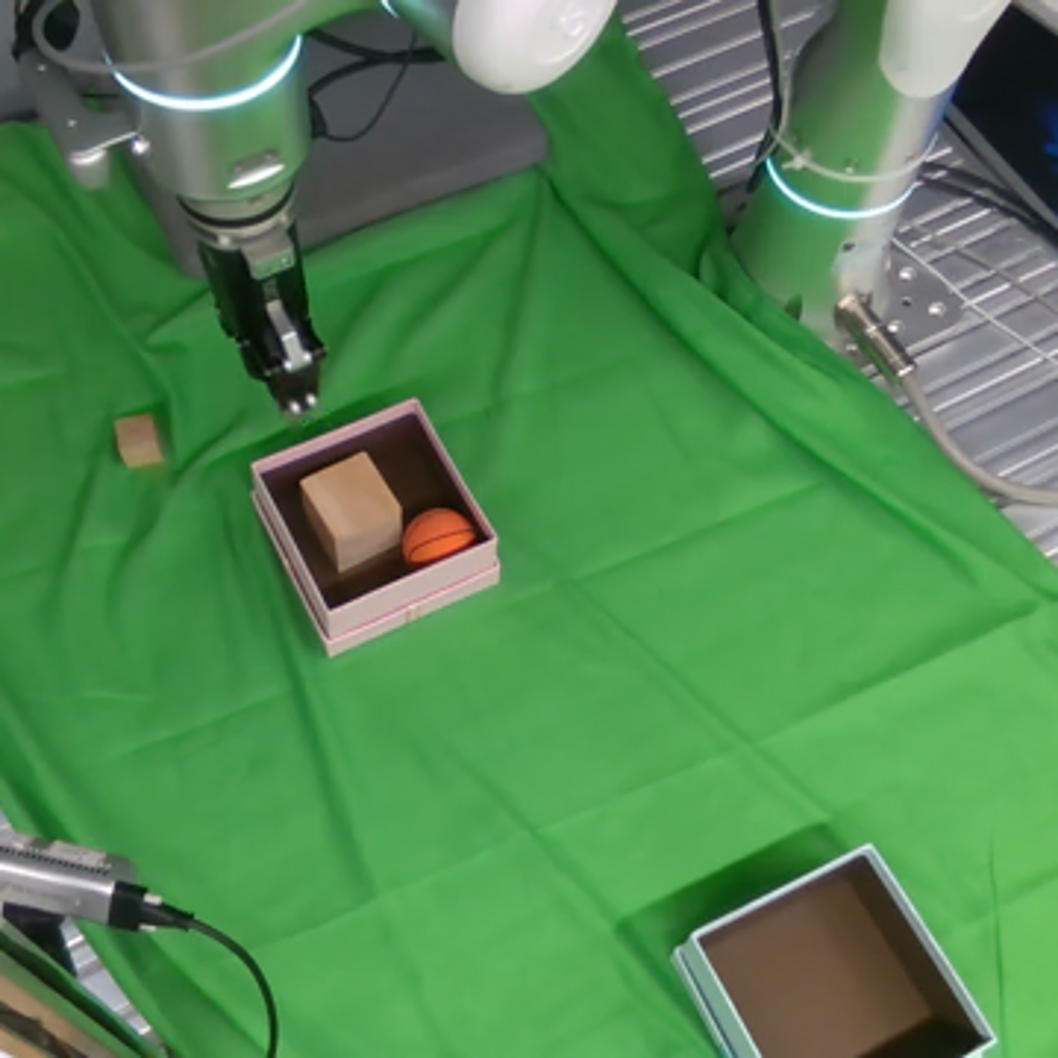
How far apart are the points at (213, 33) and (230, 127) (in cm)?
6.4
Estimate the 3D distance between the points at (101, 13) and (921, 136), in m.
0.638
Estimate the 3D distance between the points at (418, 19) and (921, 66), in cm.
45.1
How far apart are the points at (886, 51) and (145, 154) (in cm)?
51.2
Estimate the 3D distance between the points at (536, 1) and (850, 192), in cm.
51.6
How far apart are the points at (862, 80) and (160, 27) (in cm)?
53.9
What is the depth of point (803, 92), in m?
1.014
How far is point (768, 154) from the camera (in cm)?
109.2
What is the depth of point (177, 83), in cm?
66.8
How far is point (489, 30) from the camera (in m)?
0.619
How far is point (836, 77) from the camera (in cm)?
97.9
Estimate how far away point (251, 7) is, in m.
0.643
